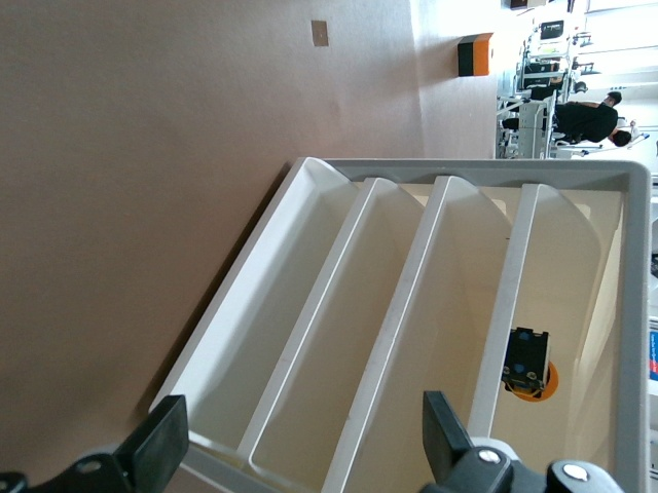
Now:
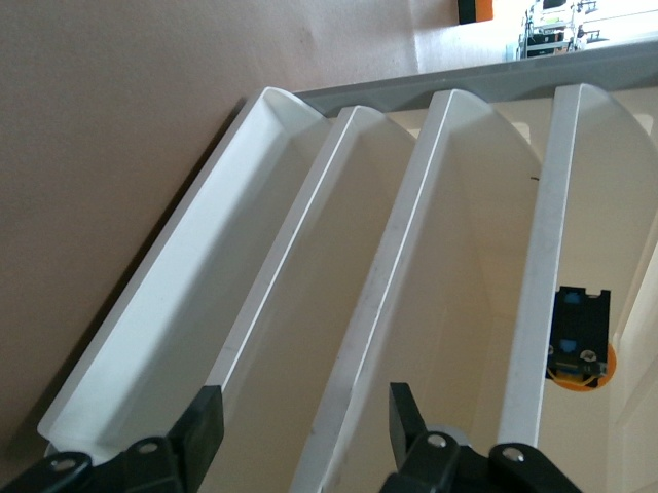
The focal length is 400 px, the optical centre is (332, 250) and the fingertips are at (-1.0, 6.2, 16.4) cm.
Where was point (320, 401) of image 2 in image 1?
[353, 399]
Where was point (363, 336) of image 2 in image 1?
[383, 356]
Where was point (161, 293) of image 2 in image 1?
[229, 316]
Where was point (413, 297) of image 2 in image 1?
[416, 328]
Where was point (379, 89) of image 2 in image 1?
[395, 168]
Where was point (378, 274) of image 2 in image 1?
[394, 313]
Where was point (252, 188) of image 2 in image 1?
[292, 234]
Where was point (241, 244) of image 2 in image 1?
[282, 279]
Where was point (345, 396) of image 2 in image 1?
[370, 396]
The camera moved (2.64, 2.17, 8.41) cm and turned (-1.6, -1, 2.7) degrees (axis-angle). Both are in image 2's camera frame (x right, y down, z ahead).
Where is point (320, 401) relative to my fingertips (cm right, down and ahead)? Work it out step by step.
Same point in image 1: (353, 399)
Lens distortion: small
Without the rotation = (353, 399) rotated by (1.6, 1, -2.7) degrees = (366, 385)
Disparity in x = 366 - 320 = 46 px
Pixels from centre = 366 - 332 = 34 px
Depth = (focal length * move right - pixels from centre * move ahead) / disparity = (400 * 2.64 - 34 * 8.41) / 46 = (1056 - 285.94) / 46 = 770.06 / 46 = 16.7 cm
Right of the camera = (x - centre x) * depth / focal length = (320 - 332) * 16.7 / 400 = -0.5 cm
Down from the camera = (y - centre y) * depth / focal length = (401 - 250) * 16.7 / 400 = 6.3 cm
From the fingertips = (right, down, depth) - fingertips = (-0.5, 6.3, 16.7) - (-1.0, 6.2, 16.4) = (0.5, 0.1, 0.3) cm
Would the fingertips close on that exact spot? yes
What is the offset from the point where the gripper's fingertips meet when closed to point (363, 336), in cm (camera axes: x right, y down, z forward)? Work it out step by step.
Same point in image 1: (383, 356)
Lens distortion: small
Without the rotation = (383, 356) rotated by (1.6, 1, -2.7) degrees = (394, 342)
Disparity in x = 394 - 363 = 31 px
Pixels from centre = 394 - 332 = 62 px
Depth = (focal length * move right - pixels from centre * move ahead) / disparity = (400 * 2.64 - 62 * 8.41) / 31 = (1056 - 521.42) / 31 = 534.58 / 31 = 17.2 cm
Right of the camera = (x - centre x) * depth / focal length = (363 - 332) * 17.2 / 400 = 1.3 cm
Down from the camera = (y - centre y) * depth / focal length = (336 - 250) * 17.2 / 400 = 3.7 cm
From the fingertips = (right, down, depth) - fingertips = (1.3, 3.7, 17.2) - (-1.0, 6.2, 16.4) = (2.3, -2.5, 0.8) cm
Would the fingertips close on that exact spot? no
